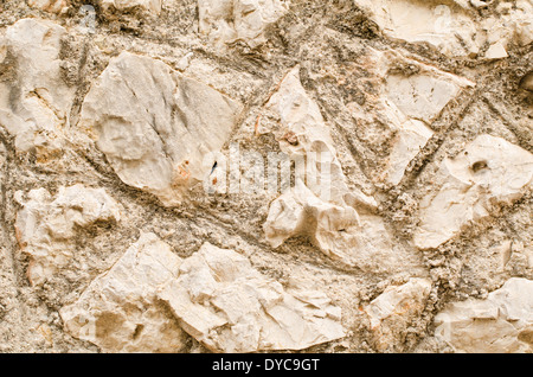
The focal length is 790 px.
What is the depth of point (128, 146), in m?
1.010
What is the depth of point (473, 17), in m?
1.046
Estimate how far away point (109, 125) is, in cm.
101.2
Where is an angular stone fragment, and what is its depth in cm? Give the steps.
Pixel: (322, 189)
Endpoints: (275, 94), (365, 269)
Apparent size = √((365 - 275)² + (269 - 94)²) = 197 px
Real size ≈ 25.0 cm
Depth = focal length × real size / apparent size = 790 × 25.0 / 197 = 100.3 cm
